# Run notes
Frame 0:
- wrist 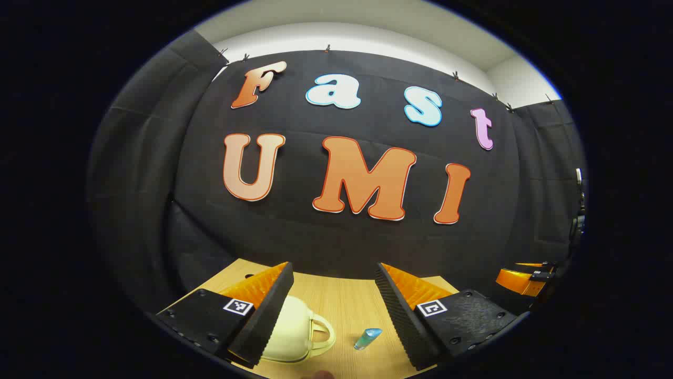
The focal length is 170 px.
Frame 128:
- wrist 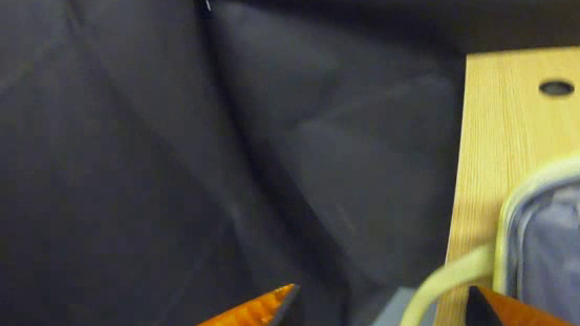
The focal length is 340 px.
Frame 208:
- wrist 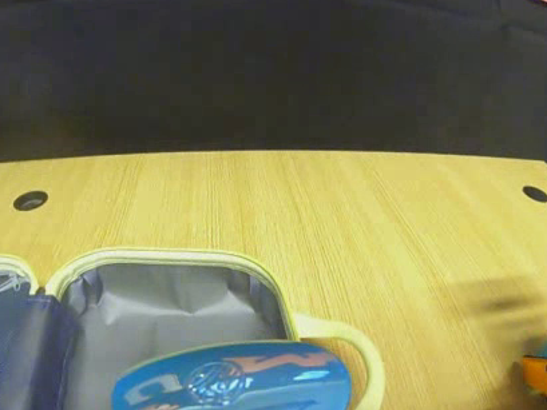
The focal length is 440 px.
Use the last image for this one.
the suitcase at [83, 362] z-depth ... 33.9 centimetres
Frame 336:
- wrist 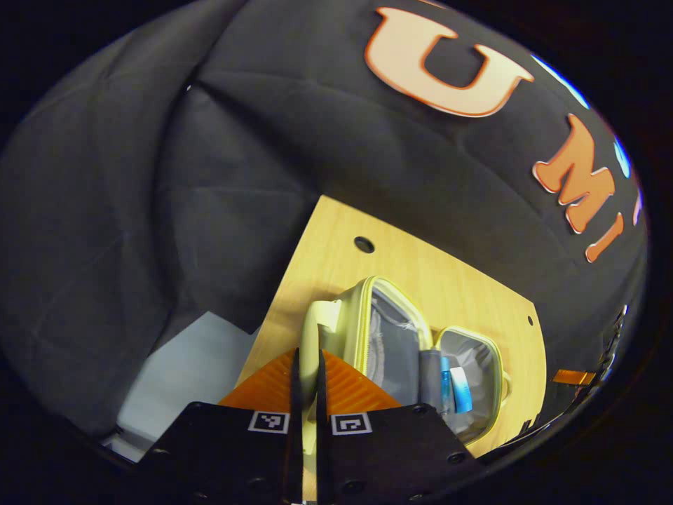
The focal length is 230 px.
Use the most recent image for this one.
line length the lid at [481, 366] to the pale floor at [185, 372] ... 116.2 centimetres
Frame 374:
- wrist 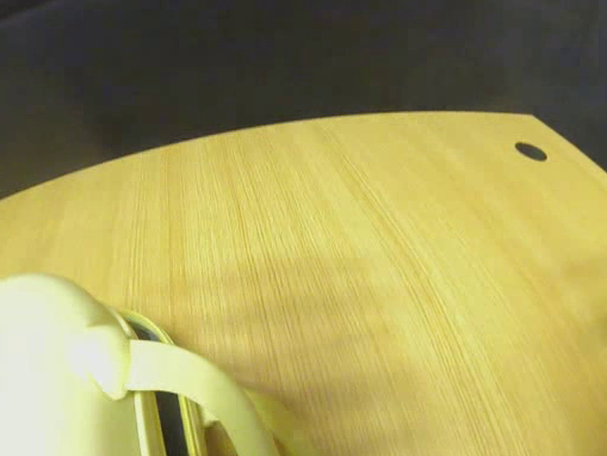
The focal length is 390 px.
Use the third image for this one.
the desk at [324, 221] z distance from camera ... 58.1 centimetres
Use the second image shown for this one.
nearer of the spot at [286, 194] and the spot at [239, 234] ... The spot at [239, 234]
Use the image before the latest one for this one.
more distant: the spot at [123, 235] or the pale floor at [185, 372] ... The pale floor at [185, 372]
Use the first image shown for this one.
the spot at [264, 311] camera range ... 6.7 centimetres
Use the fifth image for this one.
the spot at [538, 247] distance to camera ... 37.1 centimetres
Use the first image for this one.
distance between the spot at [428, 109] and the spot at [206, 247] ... 130.0 centimetres
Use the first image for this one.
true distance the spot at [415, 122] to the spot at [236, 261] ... 110.3 centimetres
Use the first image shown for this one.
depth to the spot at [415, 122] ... 55.3 centimetres
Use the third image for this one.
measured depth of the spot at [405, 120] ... 71.0 centimetres
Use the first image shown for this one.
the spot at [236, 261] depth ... 69.6 centimetres
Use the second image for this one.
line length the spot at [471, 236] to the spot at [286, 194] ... 49.5 centimetres
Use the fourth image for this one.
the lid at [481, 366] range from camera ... 38.7 centimetres
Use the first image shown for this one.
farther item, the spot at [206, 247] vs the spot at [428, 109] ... The spot at [206, 247]
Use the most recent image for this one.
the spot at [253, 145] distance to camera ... 52.6 centimetres
